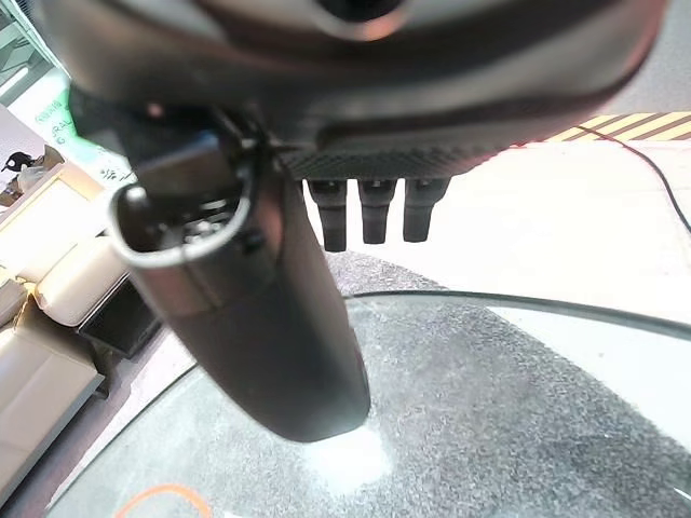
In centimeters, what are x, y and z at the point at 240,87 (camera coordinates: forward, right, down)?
(4.8, -1.5, -2.6)

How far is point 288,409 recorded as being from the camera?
73 mm

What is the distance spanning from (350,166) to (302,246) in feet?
0.062

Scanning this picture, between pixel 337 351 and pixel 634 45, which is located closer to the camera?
pixel 634 45

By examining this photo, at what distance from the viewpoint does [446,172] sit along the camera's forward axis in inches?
2.87

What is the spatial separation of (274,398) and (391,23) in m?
0.069

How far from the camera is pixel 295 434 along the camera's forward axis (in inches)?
3.09

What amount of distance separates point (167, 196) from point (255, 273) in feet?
0.066

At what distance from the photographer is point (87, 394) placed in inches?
38.74

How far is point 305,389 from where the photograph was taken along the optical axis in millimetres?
71

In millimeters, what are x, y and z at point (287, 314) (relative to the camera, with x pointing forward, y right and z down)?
(62, -11, 8)

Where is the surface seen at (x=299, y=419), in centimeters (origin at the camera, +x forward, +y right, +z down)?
(7.5, -1.0, 3.4)

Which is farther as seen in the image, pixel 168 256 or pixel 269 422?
pixel 269 422

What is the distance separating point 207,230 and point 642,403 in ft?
1.410

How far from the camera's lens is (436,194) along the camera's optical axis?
4.67 inches

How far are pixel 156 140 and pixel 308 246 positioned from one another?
30mm

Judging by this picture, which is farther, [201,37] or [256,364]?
[256,364]

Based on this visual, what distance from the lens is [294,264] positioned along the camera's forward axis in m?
0.061

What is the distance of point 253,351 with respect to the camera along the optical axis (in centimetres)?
6.2

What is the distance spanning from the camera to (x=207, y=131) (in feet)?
0.167

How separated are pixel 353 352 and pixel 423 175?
1.83 inches
